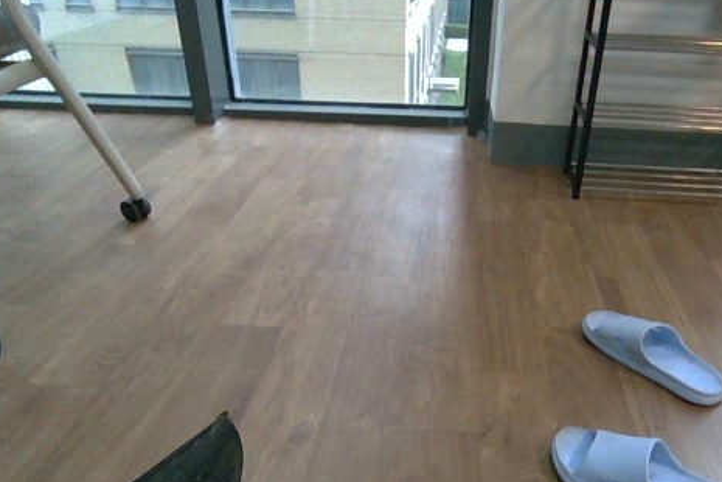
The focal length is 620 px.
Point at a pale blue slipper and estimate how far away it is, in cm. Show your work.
Position in the image: (648, 347)
Edge pixels: (644, 375), (671, 327)
Apparent size = sqrt((671 - 644)**2 + (375 - 327)**2) = 55 px
Physical size ~ 8.2 cm
Depth = focal length * physical size / apparent size = 620 * 8.2 / 55 = 92.4 cm
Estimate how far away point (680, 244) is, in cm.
125.5
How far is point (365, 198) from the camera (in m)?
1.426
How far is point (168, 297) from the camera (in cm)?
105.0
